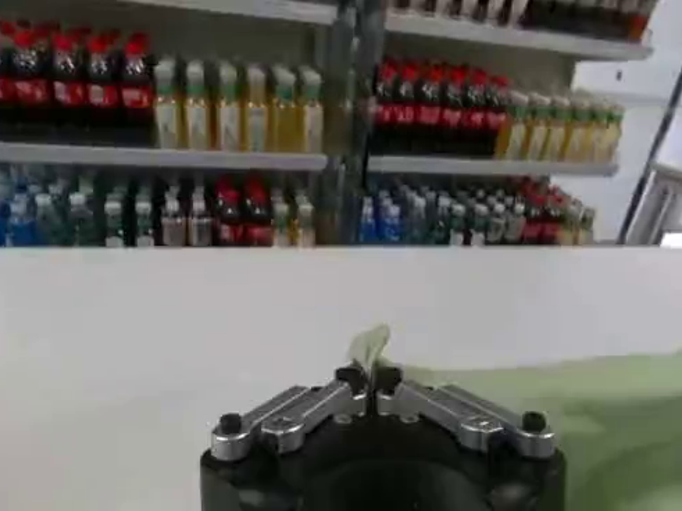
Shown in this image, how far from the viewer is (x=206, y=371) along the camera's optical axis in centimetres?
36.0

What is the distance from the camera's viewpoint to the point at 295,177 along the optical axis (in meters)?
1.450

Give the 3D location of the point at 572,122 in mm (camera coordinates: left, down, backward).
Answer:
(-718, -410, -1416)

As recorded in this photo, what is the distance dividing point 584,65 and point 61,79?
175.8 centimetres

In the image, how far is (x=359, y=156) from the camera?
1176 millimetres

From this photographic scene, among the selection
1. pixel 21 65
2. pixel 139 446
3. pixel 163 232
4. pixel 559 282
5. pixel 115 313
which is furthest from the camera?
pixel 163 232

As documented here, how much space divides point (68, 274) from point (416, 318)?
1.150ft

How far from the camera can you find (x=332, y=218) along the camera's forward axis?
1286 millimetres

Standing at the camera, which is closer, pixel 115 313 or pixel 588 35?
pixel 115 313

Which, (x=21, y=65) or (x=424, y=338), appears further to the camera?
(x=21, y=65)

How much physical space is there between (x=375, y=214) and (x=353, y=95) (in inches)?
16.10

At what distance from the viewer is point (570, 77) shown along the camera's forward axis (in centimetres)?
171.5

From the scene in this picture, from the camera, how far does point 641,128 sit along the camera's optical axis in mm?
2191

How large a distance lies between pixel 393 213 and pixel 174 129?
65.3 cm

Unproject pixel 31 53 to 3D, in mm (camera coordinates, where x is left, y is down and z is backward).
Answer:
(688, -448, -1014)

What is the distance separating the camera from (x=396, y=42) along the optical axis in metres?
1.439

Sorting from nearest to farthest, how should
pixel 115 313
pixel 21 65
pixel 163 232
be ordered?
1. pixel 115 313
2. pixel 21 65
3. pixel 163 232

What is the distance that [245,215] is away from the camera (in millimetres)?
1269

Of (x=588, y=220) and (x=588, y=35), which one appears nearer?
(x=588, y=35)

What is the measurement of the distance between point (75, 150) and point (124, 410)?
3.121 ft

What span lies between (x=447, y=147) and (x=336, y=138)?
0.373 meters

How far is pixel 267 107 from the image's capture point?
3.943 feet

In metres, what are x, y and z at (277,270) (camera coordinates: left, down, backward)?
(0.071, 0.016, -0.509)
